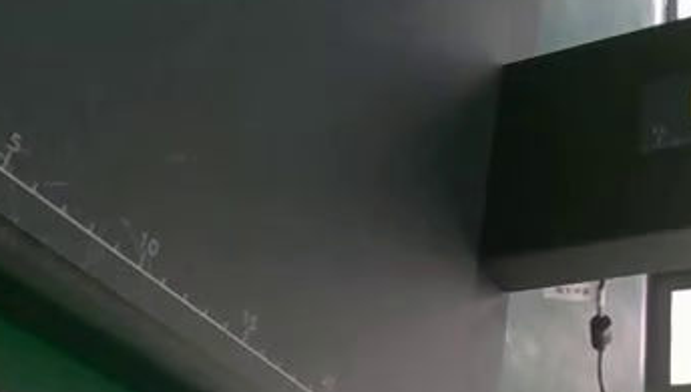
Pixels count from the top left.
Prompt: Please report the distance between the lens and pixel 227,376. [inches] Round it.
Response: 12

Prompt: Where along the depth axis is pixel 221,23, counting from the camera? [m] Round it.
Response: 0.33

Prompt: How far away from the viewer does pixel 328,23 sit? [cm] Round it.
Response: 39

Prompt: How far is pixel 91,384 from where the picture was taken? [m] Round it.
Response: 0.28

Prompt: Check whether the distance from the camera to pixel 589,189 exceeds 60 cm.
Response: No.

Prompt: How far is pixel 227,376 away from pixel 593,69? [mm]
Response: 315

